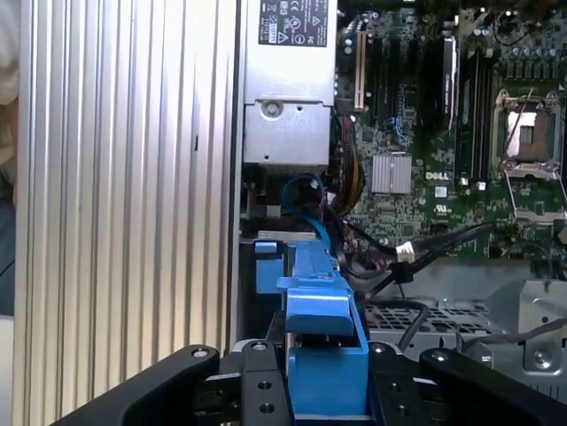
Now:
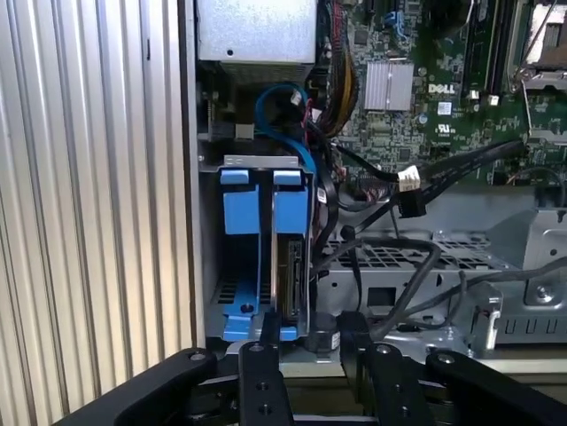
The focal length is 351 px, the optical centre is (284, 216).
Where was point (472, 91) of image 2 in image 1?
[462, 179]
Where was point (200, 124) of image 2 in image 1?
[241, 207]
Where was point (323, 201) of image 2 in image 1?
[337, 269]
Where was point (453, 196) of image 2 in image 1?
[455, 268]
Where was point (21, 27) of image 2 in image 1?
[103, 127]
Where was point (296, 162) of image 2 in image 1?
[314, 237]
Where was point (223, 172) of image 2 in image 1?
[257, 244]
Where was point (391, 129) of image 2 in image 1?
[395, 208]
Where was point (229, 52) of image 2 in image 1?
[266, 157]
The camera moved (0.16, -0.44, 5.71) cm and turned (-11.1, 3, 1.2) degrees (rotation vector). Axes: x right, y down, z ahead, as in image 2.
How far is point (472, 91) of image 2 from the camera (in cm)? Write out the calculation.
In image 1: (462, 179)
Lens distortion: small
With the camera's turn undone = (462, 179) rotated by (11.1, -3, -1.2) degrees = (445, 106)
Shift in x = 445 - 472 = -27 px
Pixels from centre = 445 - 284 = 161 px
Depth = (focal length × move right - pixels from centre × move ahead) / shift = (351 × 0.16 - 161 × 5.71) / (-27) = (56.16 - 919.31) / (-27) = -863.15 / (-27) = 32.0 cm
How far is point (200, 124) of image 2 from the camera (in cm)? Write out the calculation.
In image 1: (241, 207)
Lens distortion: small
With the camera's turn undone = (241, 207) rotated by (11.1, -3, -1.2) degrees = (220, 139)
Shift in x = 220 - 200 = 20 px
Pixels from centre = 220 - 284 = -64 px
Depth = (focal length × move right - pixels from centre × move ahead) / shift = (351 × 0.16 - (-64) × 5.71) / 20 = (56.16 - (-365.44)) / 20 = 421.6 / 20 = 21.1 cm
